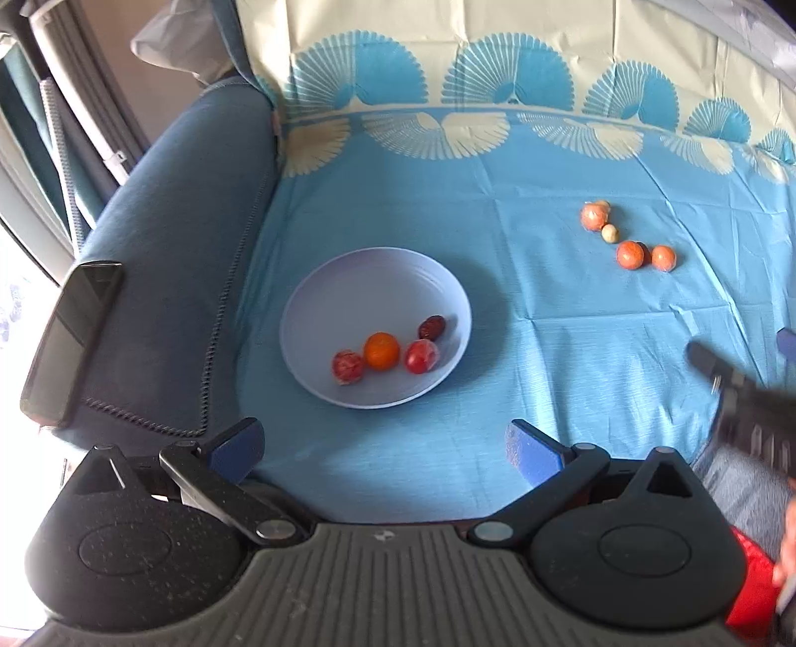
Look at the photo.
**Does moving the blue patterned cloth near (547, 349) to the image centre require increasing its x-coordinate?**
no

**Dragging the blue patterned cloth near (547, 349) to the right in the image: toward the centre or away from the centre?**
away from the centre

